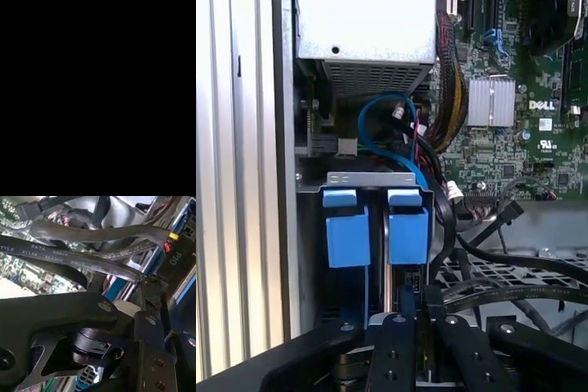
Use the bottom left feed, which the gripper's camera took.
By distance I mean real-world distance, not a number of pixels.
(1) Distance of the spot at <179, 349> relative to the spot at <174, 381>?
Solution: 1.2 inches
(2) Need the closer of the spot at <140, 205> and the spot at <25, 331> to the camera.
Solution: The spot at <25, 331>
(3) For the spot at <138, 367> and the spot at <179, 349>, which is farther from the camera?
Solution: The spot at <179, 349>
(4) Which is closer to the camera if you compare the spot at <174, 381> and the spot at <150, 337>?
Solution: The spot at <174, 381>
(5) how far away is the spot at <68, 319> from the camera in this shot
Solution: 3.8 inches
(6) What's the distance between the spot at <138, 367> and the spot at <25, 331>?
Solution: 1.3 inches
